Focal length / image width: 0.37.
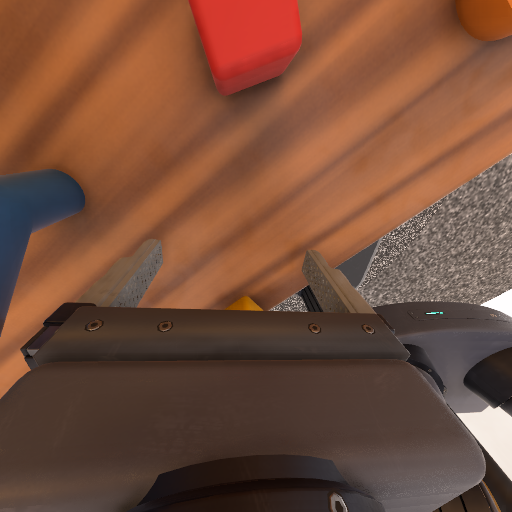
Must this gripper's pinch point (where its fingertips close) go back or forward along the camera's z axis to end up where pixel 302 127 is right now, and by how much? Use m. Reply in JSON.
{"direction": "back", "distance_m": 0.021}

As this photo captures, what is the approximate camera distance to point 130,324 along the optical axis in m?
0.07

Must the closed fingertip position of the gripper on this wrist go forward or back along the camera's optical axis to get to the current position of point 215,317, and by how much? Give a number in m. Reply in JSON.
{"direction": "back", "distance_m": 0.091}

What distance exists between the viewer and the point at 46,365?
51 mm

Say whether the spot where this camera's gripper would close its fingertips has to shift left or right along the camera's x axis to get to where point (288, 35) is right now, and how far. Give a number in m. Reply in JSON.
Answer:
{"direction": "right", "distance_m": 0.029}

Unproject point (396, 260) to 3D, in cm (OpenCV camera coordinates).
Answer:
(90.6, 2.9, 133.1)

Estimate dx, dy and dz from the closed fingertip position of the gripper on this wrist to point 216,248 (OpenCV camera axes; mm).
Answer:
(-19, -6, 17)

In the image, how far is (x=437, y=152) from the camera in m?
0.16

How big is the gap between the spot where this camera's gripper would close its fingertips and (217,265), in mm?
33

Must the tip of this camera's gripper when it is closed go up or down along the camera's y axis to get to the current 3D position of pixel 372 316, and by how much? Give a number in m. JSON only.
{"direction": "down", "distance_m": 0.024}

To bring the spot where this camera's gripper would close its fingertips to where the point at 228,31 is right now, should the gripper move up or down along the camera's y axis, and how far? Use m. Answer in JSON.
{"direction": "up", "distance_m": 0.093}

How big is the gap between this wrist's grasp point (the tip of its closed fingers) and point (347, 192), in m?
0.10

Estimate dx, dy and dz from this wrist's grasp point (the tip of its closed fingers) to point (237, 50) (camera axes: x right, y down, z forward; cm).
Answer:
(0.8, -8.8, -7.5)

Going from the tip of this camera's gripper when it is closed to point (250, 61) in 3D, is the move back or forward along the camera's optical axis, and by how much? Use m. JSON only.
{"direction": "back", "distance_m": 0.072}

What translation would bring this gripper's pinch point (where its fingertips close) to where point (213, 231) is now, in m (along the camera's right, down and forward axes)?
(-0.020, -0.020, 0.009)

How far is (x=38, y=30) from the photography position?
0.359ft

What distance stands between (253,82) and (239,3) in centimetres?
3.6

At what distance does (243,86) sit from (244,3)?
0.04m

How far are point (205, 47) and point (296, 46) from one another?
4.0cm

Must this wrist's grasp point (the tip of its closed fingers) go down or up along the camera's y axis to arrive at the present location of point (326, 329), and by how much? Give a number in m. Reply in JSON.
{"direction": "down", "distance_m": 0.026}
